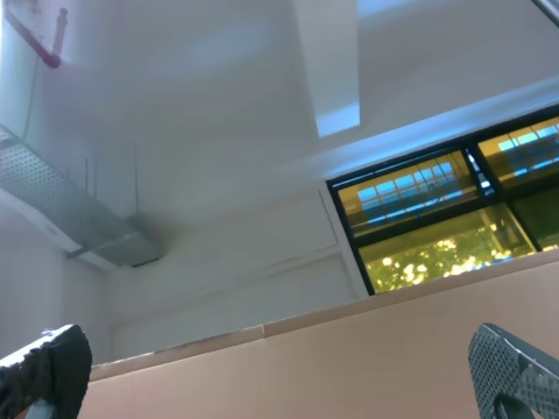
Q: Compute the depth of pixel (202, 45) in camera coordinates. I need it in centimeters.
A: Its depth is about 212.1 cm.
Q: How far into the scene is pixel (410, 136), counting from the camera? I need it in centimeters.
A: Somewhere near 277.0 cm.
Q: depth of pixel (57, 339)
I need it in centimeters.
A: Approximately 8.4 cm.
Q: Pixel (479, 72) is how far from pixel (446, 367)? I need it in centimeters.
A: roughly 234.2 cm
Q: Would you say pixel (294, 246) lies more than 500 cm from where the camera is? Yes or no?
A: no
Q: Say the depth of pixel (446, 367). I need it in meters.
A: That's 0.784 m.
